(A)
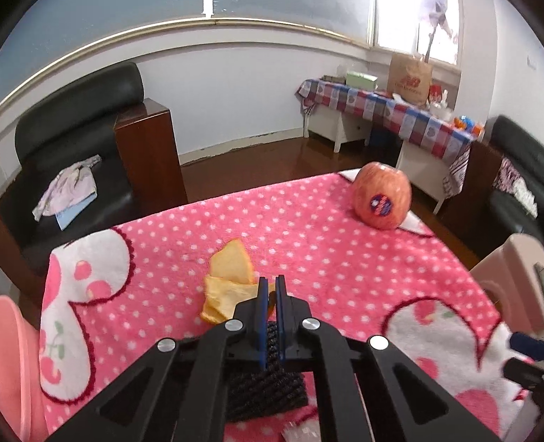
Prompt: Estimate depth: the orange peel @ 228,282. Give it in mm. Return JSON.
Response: {"answer_mm": 172}

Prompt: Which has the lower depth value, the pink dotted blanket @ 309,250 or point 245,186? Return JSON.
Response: {"answer": "pink dotted blanket @ 309,250"}

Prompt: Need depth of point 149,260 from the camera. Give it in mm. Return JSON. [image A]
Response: {"answer_mm": 203}

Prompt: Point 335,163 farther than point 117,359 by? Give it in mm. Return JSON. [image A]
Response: {"answer_mm": 1343}

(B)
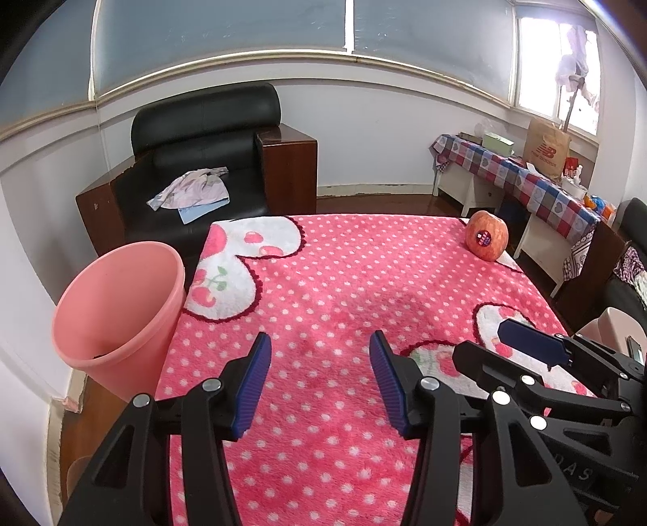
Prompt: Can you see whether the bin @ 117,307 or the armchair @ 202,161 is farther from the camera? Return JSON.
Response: {"answer": "armchair"}

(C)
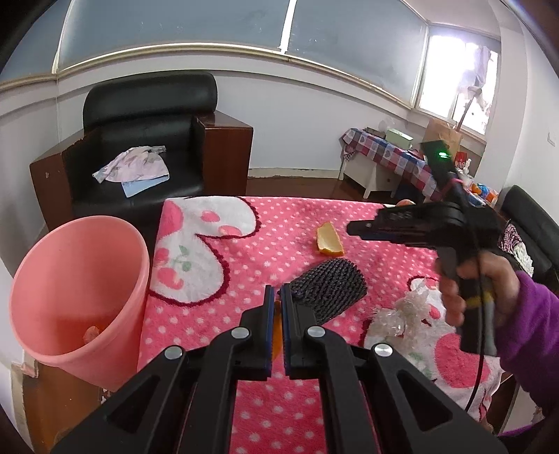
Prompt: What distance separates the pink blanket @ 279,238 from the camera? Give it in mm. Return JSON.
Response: {"answer_mm": 318}

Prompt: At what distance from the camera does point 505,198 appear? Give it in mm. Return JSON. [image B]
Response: {"answer_mm": 1521}

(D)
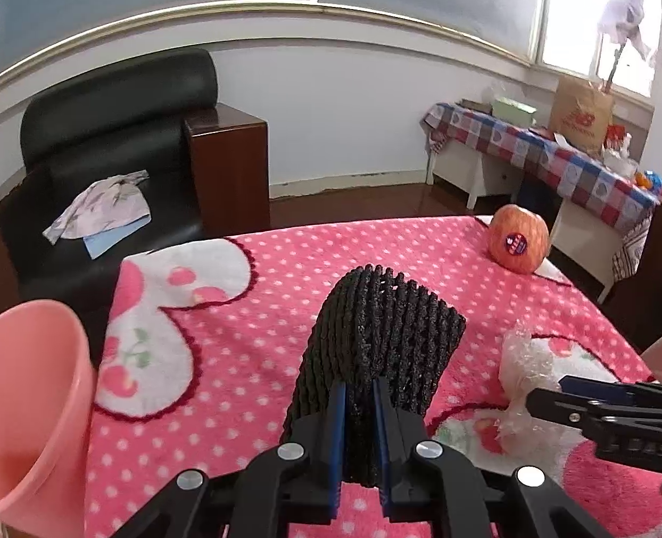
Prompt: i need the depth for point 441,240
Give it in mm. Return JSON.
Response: {"answer_mm": 377}

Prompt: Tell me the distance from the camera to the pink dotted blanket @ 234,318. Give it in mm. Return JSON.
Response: {"answer_mm": 269}

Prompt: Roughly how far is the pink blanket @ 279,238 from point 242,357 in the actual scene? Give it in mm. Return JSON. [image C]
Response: {"answer_mm": 252}

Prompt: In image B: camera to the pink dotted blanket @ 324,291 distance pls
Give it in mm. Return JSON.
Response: {"answer_mm": 291}

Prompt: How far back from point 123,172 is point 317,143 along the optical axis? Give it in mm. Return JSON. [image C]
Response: {"answer_mm": 1040}

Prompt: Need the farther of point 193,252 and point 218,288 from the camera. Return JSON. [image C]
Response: {"answer": "point 193,252"}

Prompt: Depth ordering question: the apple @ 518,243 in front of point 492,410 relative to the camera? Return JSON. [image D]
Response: {"answer": false}

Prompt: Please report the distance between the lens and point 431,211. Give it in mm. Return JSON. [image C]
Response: {"answer_mm": 145}

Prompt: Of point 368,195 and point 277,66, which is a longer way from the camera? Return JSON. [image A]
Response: {"answer": "point 277,66"}

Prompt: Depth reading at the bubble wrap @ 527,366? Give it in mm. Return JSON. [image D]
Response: {"answer_mm": 190}

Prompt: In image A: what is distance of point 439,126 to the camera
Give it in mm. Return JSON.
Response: {"answer_mm": 803}

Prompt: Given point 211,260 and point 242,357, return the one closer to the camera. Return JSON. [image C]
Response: {"answer": "point 242,357"}

